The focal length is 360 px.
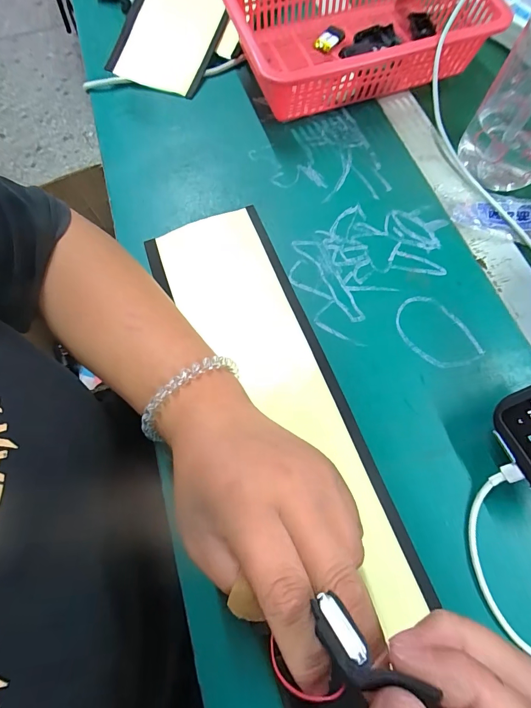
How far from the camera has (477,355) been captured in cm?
28.2

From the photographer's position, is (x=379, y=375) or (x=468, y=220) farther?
(x=468, y=220)

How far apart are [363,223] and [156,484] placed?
0.282 m

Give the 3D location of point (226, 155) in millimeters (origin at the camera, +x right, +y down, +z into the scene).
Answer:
(-41, -206, 357)

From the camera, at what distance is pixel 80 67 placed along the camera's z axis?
1.464 metres

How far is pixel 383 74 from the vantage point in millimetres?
344

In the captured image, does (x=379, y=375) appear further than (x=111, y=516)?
Yes

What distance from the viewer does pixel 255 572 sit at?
133 mm

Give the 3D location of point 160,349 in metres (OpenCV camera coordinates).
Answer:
(-0.068, -0.004, 0.228)

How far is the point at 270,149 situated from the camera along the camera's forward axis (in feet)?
1.173

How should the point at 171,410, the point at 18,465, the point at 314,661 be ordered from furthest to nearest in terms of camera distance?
the point at 171,410 → the point at 18,465 → the point at 314,661

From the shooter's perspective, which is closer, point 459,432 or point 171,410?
point 171,410

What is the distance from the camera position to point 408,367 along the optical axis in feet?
0.922

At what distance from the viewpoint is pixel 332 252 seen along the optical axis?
0.317 meters

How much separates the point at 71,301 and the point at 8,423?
96 millimetres

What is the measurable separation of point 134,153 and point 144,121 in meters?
0.042

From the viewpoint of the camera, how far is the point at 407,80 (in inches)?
14.43

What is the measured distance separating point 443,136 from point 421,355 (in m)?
0.239

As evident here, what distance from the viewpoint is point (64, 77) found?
148.2 centimetres

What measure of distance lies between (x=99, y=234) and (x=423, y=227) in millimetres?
278

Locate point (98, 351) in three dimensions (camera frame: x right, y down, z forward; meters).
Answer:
(-0.110, -0.002, 0.231)

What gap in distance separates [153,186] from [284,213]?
0.140 metres

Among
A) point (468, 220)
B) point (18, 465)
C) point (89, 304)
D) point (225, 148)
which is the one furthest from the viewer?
point (225, 148)
